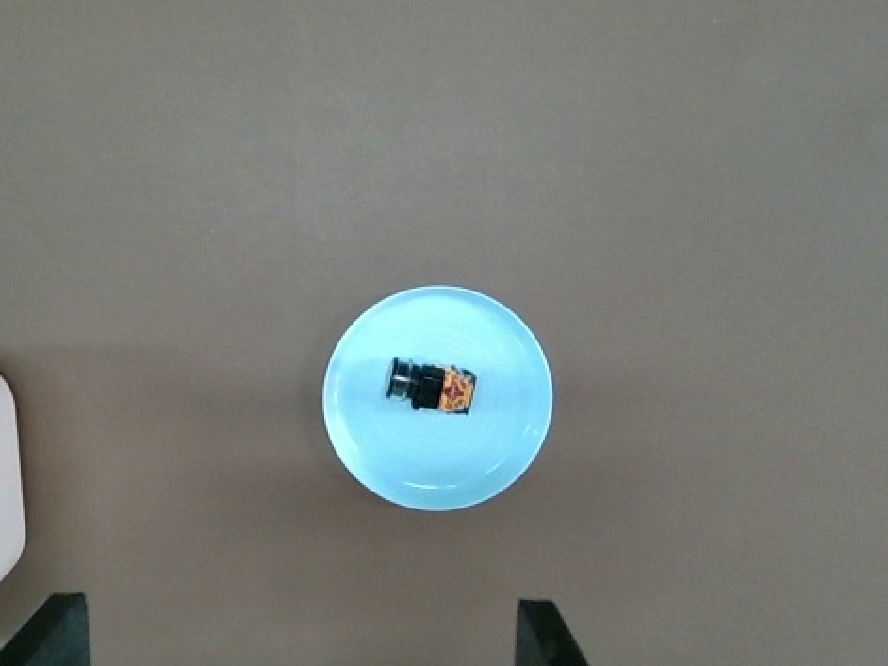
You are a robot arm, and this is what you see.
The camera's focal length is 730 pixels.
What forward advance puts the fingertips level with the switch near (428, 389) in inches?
16.3

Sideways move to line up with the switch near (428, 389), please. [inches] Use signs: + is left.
-2.8

